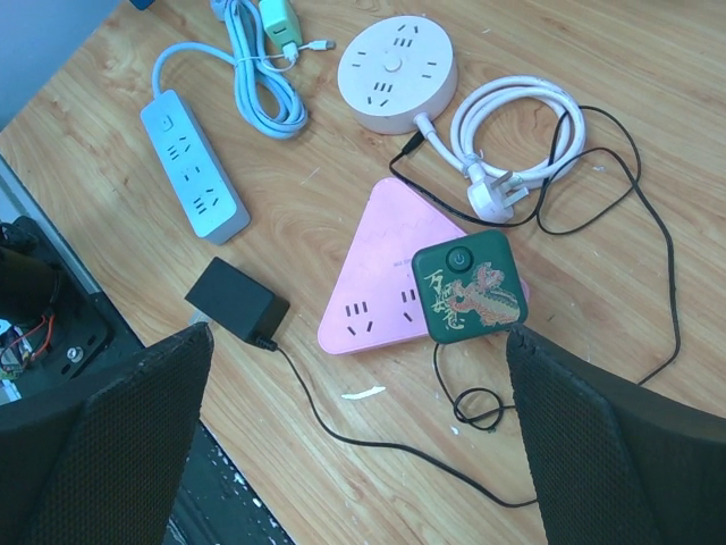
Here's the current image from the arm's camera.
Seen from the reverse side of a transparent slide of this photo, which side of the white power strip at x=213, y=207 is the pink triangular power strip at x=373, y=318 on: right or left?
Left.

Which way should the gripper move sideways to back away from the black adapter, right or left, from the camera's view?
Right.

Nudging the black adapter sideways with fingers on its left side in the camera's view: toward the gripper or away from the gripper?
Toward the gripper.

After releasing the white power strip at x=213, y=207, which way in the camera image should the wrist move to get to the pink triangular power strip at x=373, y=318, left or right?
Right.

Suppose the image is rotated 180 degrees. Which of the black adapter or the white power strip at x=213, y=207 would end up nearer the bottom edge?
The white power strip.

